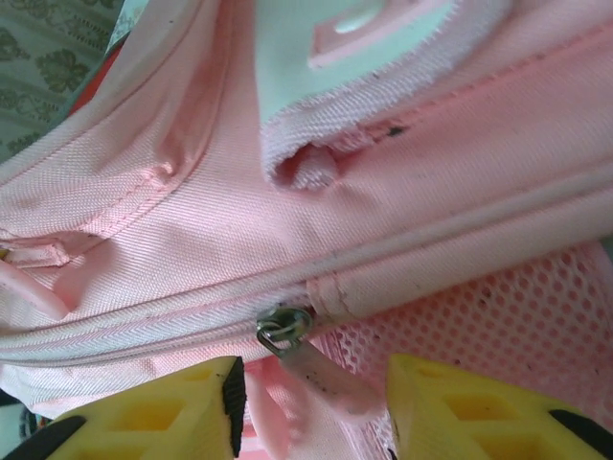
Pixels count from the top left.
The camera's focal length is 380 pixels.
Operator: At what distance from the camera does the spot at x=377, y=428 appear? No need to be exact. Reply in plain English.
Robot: The distance between the lens and the spot at x=377, y=428 is 4 in.
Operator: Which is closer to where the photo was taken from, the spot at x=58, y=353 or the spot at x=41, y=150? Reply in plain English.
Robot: Measured from the camera, the closer of the spot at x=58, y=353 and the spot at x=41, y=150 is the spot at x=41, y=150.
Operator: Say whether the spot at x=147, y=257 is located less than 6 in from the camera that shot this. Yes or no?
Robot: Yes
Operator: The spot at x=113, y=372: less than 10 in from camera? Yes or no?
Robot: Yes
